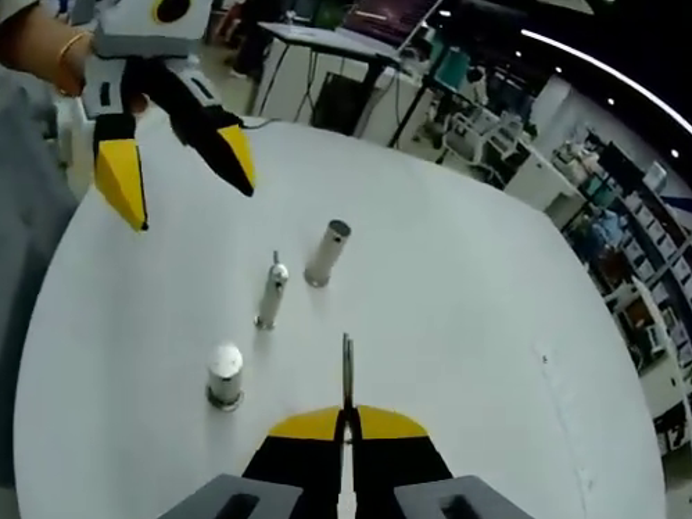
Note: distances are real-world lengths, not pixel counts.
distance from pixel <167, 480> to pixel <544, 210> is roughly 387.3 cm
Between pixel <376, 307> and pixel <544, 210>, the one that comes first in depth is pixel <376, 307>.
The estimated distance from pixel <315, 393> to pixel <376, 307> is 11.1 cm.
